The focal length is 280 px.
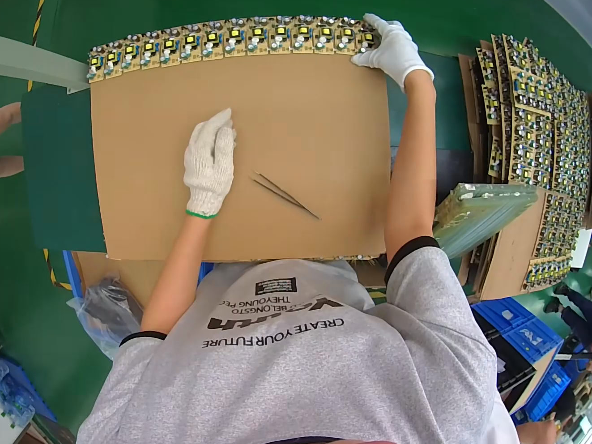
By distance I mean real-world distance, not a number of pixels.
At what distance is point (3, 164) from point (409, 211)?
3.924ft

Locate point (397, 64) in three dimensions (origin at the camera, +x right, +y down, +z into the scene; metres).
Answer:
(0.147, -0.205, 0.310)

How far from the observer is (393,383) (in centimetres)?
17.9

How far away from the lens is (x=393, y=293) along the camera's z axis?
0.970 ft

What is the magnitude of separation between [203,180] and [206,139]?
54mm

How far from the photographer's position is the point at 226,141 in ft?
1.093

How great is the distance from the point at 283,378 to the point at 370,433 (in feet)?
0.297

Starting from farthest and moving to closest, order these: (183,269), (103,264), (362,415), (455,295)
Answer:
(103,264) → (183,269) → (455,295) → (362,415)

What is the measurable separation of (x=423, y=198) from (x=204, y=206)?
29.0 centimetres

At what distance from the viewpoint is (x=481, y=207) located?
0.294 metres

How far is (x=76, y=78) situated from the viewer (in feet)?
0.984

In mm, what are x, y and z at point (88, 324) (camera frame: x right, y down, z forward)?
(-663, 356, 675)

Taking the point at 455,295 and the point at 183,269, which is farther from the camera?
the point at 183,269

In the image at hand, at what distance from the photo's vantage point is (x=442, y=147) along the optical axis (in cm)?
47.7

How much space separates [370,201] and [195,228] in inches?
10.70

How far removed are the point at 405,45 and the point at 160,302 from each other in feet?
1.571

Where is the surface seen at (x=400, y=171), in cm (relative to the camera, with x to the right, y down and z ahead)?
(13.8, -6.2, 33.9)

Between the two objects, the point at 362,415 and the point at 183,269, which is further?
the point at 183,269

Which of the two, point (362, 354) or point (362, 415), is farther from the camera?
point (362, 354)

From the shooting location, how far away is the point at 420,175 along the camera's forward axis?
32.7cm

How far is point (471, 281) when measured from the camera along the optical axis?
51.6 centimetres

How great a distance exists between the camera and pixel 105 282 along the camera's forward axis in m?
0.655

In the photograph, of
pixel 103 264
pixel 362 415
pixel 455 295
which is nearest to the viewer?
pixel 362 415
